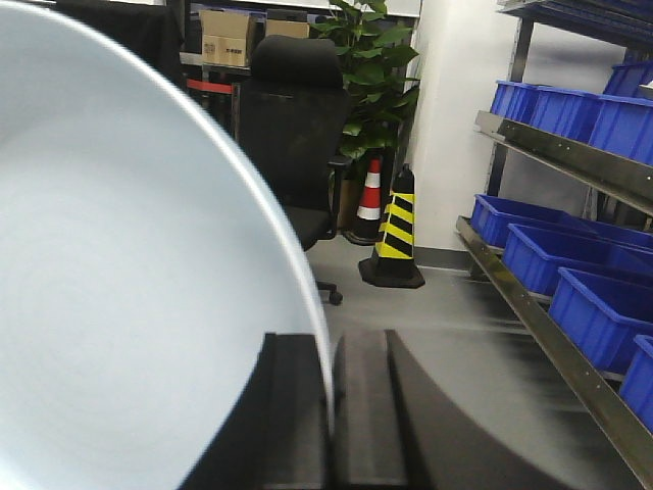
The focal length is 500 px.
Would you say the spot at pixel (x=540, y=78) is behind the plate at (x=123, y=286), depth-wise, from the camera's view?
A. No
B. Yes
B
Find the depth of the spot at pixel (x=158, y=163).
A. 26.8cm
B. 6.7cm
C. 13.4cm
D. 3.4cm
C
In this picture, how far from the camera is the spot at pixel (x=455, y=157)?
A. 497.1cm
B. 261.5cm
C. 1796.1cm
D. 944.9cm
B
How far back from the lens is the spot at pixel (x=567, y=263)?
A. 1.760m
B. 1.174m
A
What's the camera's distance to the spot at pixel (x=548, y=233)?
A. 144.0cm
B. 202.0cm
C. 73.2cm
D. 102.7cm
B
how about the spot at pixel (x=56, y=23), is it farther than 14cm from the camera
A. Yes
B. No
B
